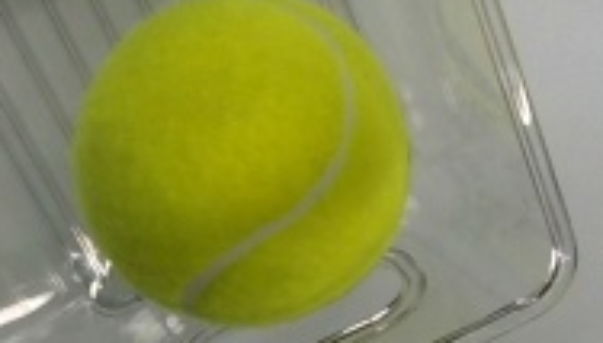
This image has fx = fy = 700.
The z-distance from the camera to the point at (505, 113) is 19.1 cm.
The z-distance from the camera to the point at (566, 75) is 19.2 cm.
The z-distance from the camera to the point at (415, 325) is 20.3 cm.
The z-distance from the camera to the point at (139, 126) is 11.7 cm.
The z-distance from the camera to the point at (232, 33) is 12.0 cm.
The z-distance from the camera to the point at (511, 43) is 18.6 cm.
